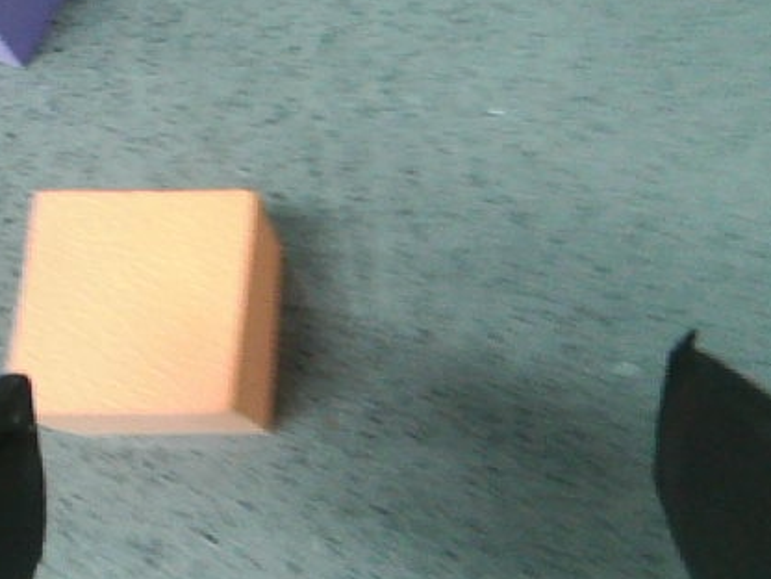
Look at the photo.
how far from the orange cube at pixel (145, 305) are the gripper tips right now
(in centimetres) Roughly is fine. ~13 centimetres
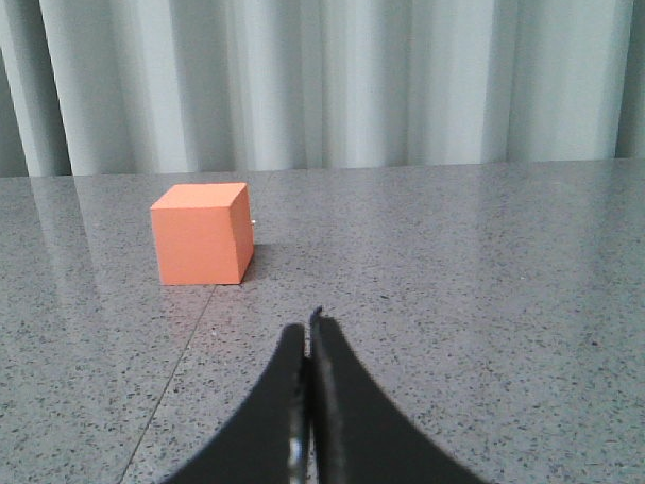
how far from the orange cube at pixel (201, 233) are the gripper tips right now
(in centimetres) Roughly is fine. ~28 centimetres
